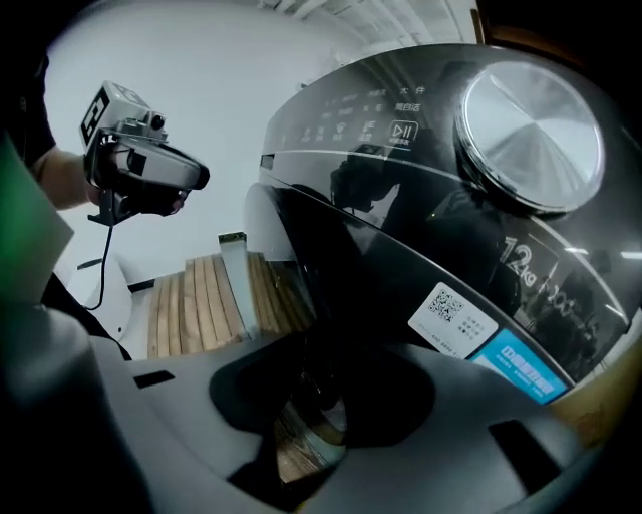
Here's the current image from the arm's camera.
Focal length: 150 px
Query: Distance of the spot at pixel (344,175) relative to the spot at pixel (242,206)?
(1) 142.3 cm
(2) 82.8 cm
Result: (1)
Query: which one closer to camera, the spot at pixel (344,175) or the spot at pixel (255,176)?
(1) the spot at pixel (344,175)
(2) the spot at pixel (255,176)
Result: (1)
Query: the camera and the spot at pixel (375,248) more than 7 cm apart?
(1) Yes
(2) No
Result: (1)
